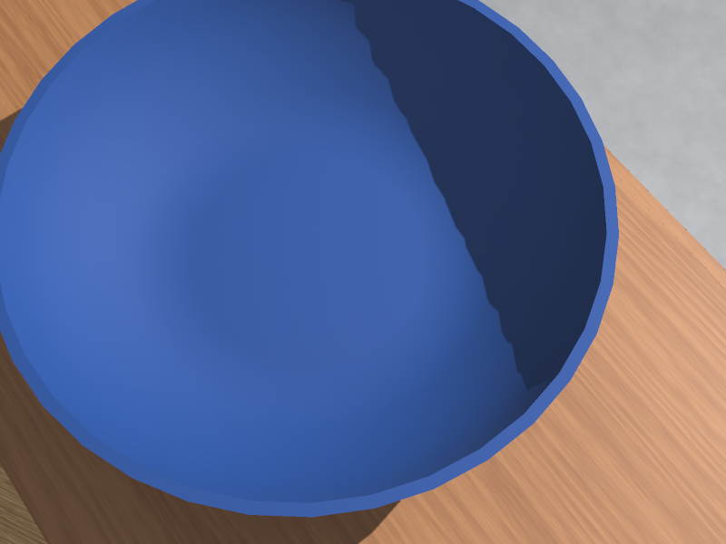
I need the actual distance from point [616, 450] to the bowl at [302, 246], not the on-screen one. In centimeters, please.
About 9.9 centimeters apart.
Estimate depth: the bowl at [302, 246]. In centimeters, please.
Maybe 27.8 centimeters.
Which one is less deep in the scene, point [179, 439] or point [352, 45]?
Point [179, 439] is nearer.
